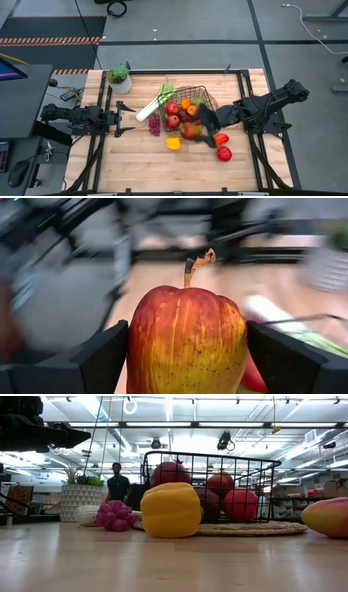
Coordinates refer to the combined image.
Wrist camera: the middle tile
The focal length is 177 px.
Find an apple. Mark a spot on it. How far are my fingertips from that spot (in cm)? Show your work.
Where the fingertips would meet: at (190, 326), depth ≈ 10.9 cm
Apple: at (187, 342), depth ≈ 8.2 cm
Forward = object depth − fingertip depth = 8.2 − 10.9 = -2.7 cm
Right of the fingertips ≈ -0.4 cm
Down from the fingertips ≈ 0.3 cm
Distance = √(forward² + right² + down²) = √((-2.7)² + (-0.4)² + 0.3²) = 2.7 cm
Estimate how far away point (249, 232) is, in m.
0.40
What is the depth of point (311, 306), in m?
0.48
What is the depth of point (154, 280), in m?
0.61
